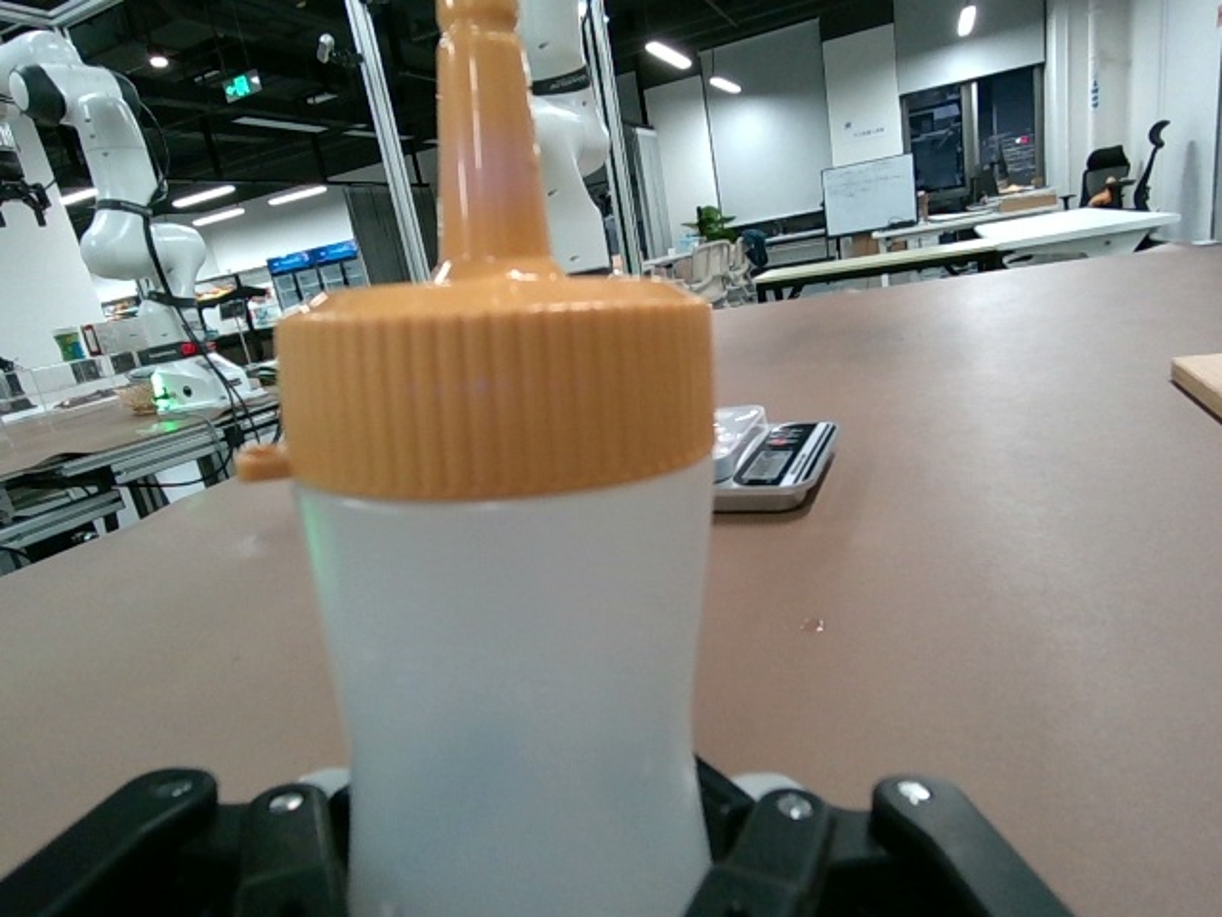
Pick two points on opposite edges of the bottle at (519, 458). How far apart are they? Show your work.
Real span ~ 5.2 cm
Edge pixels: (241, 458), (709, 458)
Span in pixels = 709 - 241 = 468 px
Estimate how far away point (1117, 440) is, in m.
0.472
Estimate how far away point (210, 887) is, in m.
0.095
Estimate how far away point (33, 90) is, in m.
1.404
